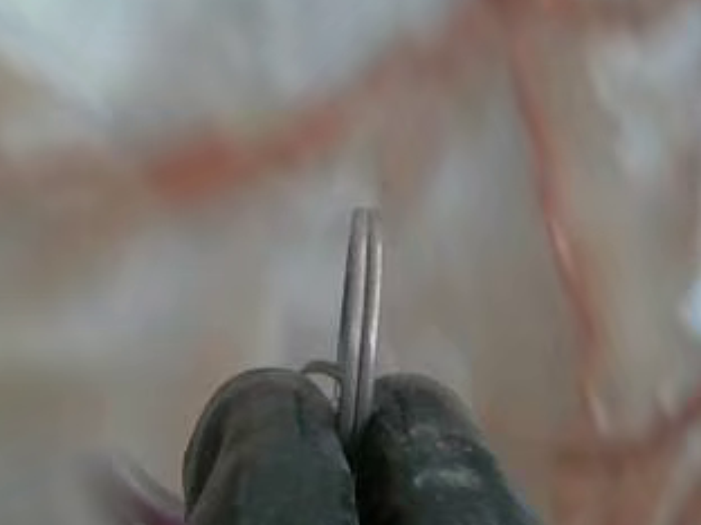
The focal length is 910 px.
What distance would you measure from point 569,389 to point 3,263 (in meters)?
0.198

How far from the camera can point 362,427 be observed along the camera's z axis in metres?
0.086

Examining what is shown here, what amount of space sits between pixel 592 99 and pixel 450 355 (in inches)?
3.07

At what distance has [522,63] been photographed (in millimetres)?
227

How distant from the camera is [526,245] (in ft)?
0.846

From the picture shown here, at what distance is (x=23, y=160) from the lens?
162 mm

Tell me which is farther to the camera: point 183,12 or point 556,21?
point 556,21

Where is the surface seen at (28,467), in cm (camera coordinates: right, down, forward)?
(-7.2, 4.5, 19.0)

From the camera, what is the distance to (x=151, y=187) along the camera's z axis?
180 millimetres

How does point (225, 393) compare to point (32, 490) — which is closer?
point (225, 393)

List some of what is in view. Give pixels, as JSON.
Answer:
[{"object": "thin metal key ring", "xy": [360, 308]}]

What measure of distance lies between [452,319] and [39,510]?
0.122m

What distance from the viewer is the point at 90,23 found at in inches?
6.28

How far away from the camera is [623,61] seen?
247 millimetres

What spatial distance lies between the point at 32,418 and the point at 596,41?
165 millimetres

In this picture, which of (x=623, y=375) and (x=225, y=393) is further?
(x=623, y=375)

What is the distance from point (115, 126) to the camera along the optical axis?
0.170 meters

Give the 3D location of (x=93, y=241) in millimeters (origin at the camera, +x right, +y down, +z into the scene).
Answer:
(-52, -4, 177)
